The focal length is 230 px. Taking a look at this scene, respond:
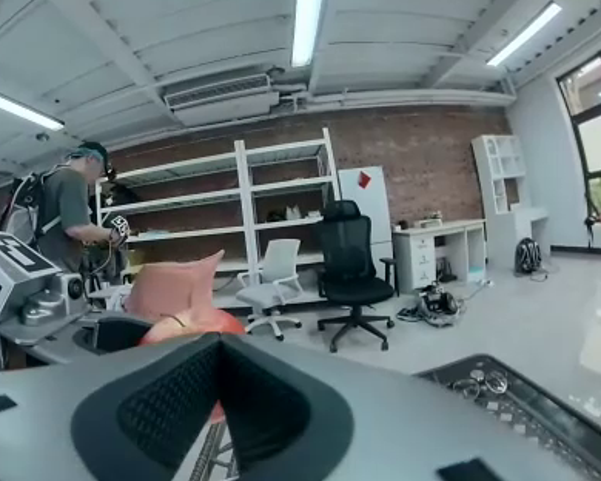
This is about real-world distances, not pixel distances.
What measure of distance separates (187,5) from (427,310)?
320.2 cm

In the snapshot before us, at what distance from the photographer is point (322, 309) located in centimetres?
253.7

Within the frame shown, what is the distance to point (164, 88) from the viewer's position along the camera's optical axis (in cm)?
197.9

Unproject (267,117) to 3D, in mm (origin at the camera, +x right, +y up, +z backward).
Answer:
(-363, 1597, -2793)

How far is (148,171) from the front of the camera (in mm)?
2180

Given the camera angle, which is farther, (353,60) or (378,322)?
(353,60)

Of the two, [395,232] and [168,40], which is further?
[395,232]

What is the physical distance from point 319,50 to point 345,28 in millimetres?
357

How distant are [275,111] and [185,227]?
1923 millimetres

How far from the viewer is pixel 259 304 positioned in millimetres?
1864

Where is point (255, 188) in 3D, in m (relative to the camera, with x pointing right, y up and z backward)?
(-0.450, 0.529, -2.322)

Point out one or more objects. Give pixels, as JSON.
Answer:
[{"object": "person", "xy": [73, 211]}]

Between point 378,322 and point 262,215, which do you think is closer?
point 378,322

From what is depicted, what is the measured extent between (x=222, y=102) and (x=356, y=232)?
78.60 inches

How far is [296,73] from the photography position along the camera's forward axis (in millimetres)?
2430

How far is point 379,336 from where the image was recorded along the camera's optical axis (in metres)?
1.743

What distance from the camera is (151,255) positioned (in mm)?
2638

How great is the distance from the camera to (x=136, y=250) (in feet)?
7.831
